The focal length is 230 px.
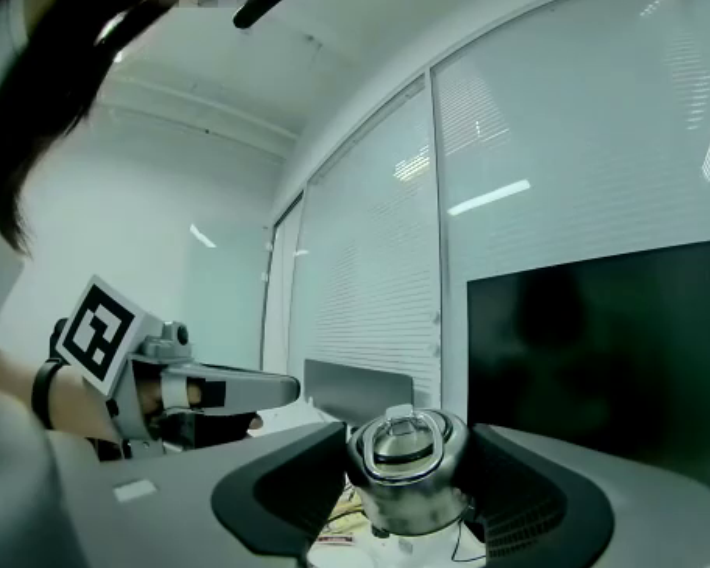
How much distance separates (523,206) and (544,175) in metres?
0.098

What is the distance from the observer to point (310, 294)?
144.0 centimetres

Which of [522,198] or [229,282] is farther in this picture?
[229,282]

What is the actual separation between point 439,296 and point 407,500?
1.972 ft

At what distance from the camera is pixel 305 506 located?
2.70 inches

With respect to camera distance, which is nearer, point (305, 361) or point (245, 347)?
point (305, 361)

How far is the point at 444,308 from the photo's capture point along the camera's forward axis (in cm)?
61.8

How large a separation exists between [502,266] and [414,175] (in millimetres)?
527

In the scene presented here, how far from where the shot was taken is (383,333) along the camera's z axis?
0.818 metres

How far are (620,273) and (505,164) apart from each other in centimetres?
46.9

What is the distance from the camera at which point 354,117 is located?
1.458 metres

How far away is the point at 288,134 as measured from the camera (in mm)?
2761

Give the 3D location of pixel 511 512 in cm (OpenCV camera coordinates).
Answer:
(5.4, 8.7, 5.1)

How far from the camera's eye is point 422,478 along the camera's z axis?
70 mm

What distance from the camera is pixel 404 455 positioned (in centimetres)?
7.9

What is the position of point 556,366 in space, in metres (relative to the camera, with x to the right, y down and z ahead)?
(0.285, 0.116, 0.243)

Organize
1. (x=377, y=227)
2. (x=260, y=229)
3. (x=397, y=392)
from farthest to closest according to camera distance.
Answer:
(x=260, y=229) > (x=377, y=227) > (x=397, y=392)

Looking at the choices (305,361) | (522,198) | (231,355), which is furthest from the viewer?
(231,355)

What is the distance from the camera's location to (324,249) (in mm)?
1383

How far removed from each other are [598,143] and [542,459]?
0.682 m

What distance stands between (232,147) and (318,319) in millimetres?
2595

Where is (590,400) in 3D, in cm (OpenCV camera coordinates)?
(31.1, 15.5, 19.0)

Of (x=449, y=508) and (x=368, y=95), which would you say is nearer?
(x=449, y=508)
